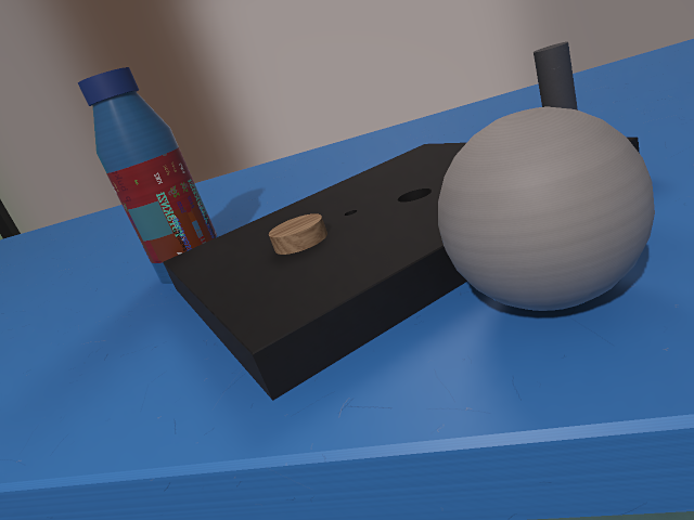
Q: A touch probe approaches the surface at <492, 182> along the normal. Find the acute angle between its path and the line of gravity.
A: approximately 50°
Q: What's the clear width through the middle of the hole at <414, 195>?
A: approximately 1.8 centimeters
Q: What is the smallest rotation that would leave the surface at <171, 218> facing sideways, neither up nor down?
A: approximately 0°
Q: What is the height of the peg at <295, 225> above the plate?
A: approximately 0.9 centimeters
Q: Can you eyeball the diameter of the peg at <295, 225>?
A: approximately 2.8 centimeters
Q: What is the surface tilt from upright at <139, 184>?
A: approximately 0°
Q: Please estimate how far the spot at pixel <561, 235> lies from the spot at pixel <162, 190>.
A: approximately 23.8 centimeters
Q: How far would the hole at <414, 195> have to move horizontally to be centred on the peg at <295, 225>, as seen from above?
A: approximately 6.5 centimeters
